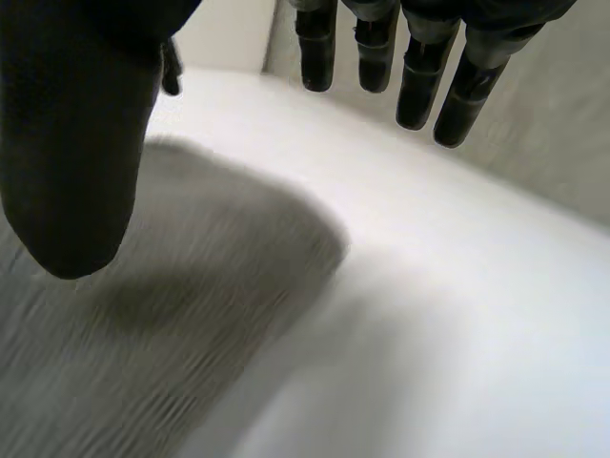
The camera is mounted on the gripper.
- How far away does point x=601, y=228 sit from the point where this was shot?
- That's 54.3 cm.
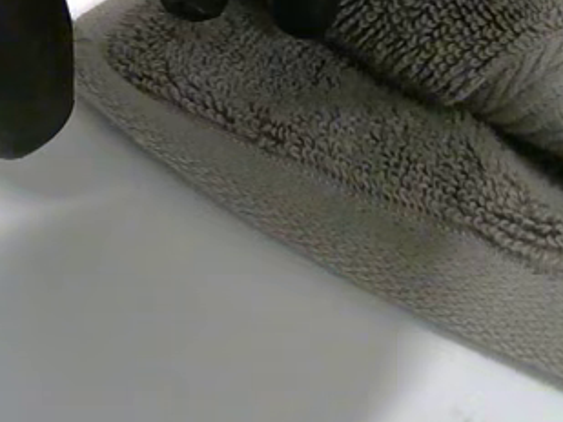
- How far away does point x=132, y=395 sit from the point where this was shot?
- That's 18.7 cm.
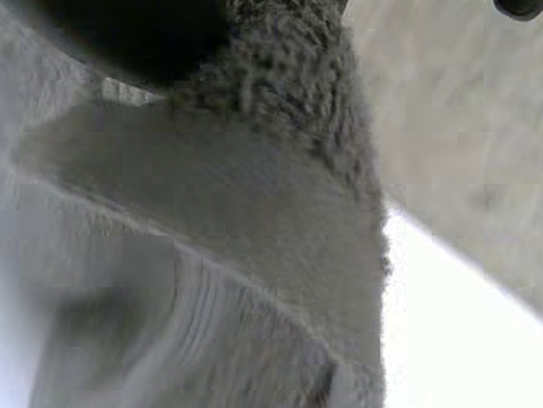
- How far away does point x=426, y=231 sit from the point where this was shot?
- That's 70.9 cm.
